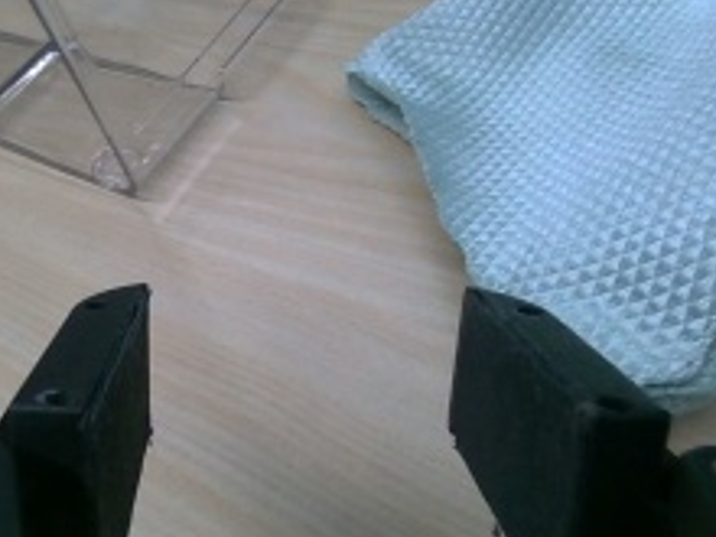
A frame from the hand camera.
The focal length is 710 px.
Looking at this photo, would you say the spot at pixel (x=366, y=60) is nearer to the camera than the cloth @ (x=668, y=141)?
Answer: no
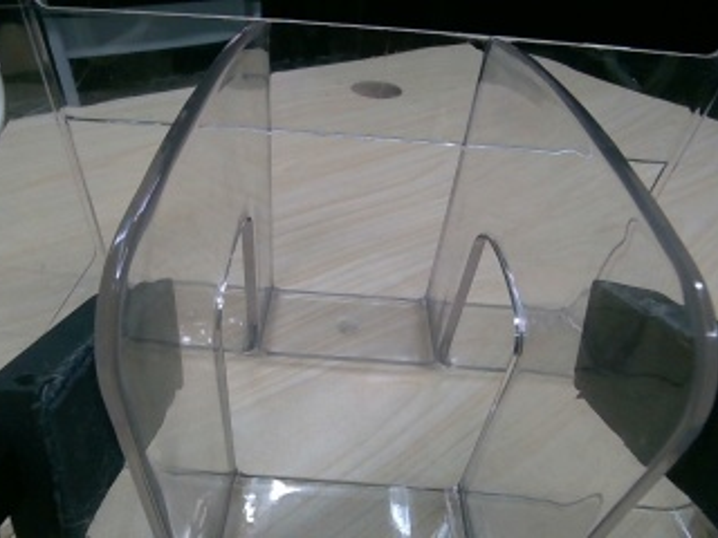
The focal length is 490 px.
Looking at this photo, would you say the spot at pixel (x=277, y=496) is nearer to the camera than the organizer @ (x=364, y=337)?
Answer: yes
